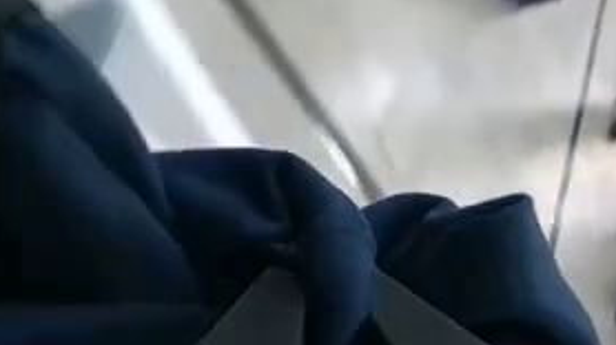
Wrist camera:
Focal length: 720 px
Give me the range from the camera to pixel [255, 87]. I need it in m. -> 1.872 m from the camera.
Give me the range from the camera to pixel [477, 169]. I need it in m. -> 2.737 m from the camera.
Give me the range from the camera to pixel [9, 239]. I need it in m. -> 0.135 m from the camera.
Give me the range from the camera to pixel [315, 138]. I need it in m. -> 2.041 m from the camera.
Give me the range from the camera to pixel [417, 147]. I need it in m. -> 2.436 m from the camera.
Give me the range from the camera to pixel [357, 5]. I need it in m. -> 2.292 m from the camera.
